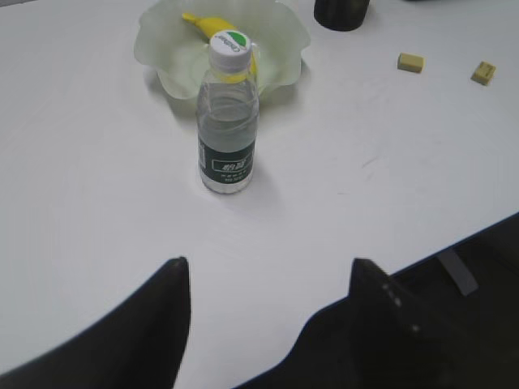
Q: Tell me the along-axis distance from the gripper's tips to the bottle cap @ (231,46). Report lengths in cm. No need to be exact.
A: 21 cm
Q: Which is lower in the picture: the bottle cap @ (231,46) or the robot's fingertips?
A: the robot's fingertips
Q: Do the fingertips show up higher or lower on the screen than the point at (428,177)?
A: lower
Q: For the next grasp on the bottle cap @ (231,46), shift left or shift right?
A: left
